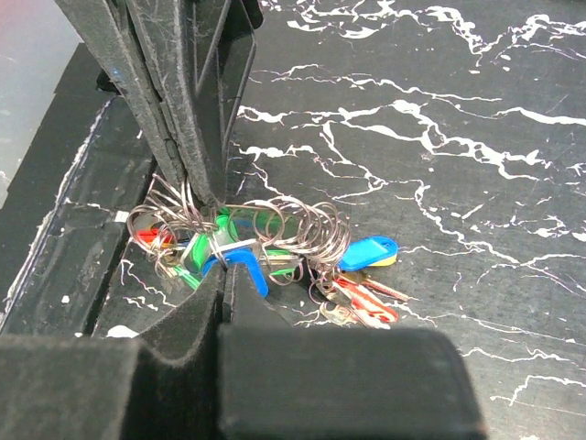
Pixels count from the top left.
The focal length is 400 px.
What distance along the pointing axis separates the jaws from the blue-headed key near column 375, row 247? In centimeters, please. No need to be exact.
I'd say 7 cm.

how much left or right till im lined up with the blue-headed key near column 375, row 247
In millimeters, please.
Looks like 91 mm to the right.

